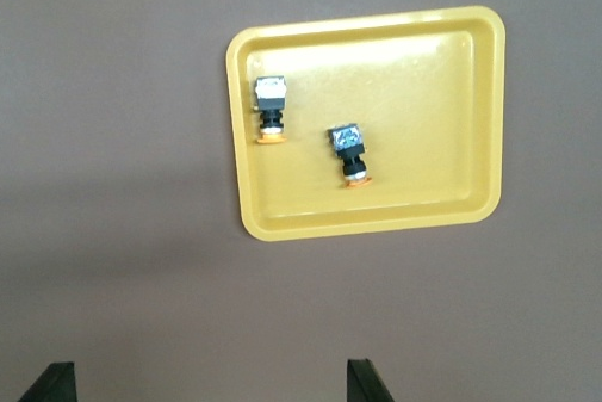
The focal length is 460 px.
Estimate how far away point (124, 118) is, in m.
0.590
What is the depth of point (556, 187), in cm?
60.9
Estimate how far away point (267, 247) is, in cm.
62.8
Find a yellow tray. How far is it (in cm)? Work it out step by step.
Position in the image: (413, 76)
Edges: (234, 137), (502, 111)
Apparent span = sqrt((502 - 234)**2 + (137 - 111)**2) = 269 px
True span ~ 33.3 cm
Distance from the camera = focal length * true span / apparent span = 460 * 33.3 / 269 = 56.9 cm
